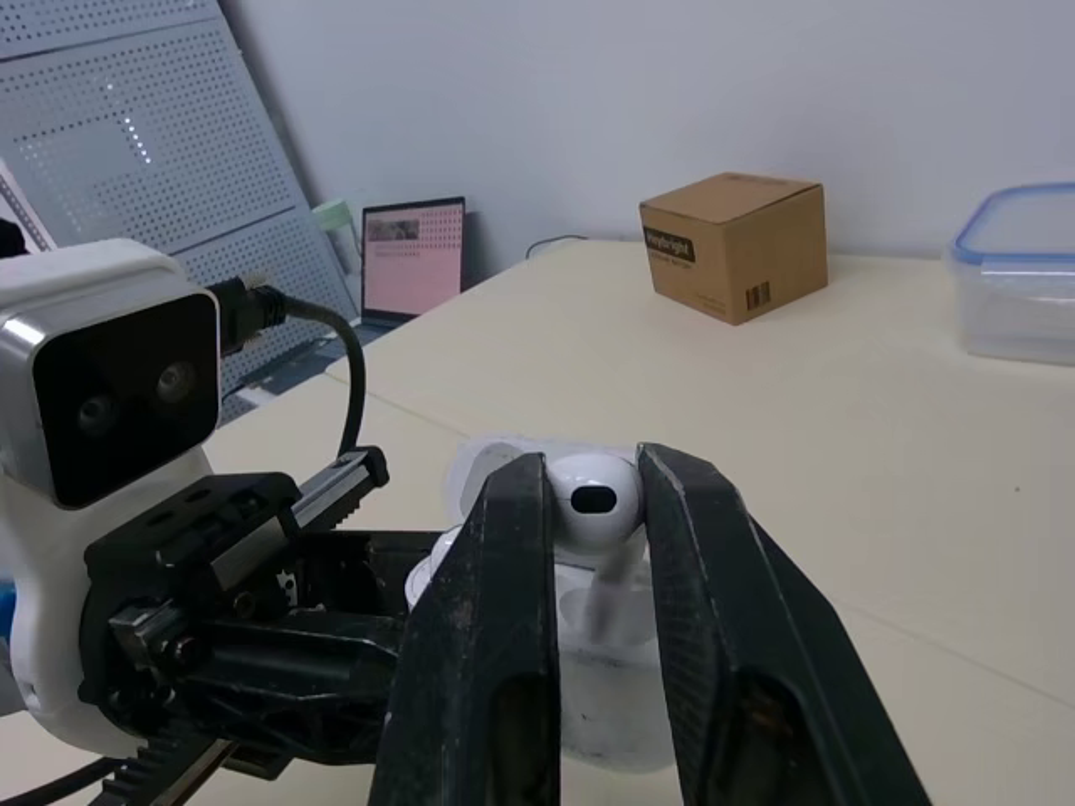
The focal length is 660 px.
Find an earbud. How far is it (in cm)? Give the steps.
Pixel: (595, 486)
Edges: (594, 454), (594, 554)
Size in pixels = 554 - 454 = 100 px
True size ≈ 1.5 cm
Distance from the camera = focal length · true size / size in pixels = 660 · 1.5 / 100 = 9.9 cm
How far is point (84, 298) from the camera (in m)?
0.12
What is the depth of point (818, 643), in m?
0.06
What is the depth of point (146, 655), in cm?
12.2
